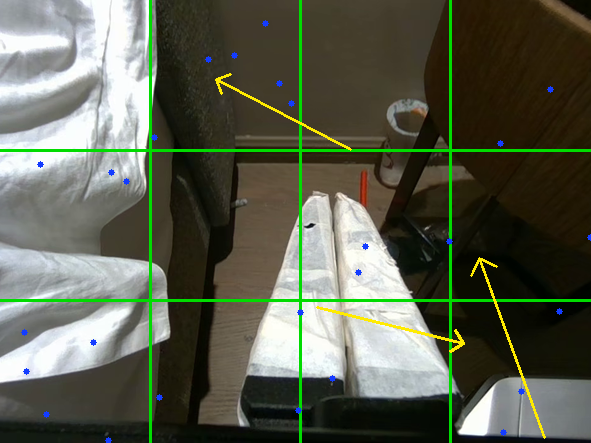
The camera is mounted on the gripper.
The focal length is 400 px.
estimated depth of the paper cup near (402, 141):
785 millimeters
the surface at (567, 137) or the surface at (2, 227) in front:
the surface at (2, 227)
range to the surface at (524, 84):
288 millimeters
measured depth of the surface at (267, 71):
742 millimeters
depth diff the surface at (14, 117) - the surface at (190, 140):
-297 millimeters
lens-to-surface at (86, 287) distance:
212 millimeters
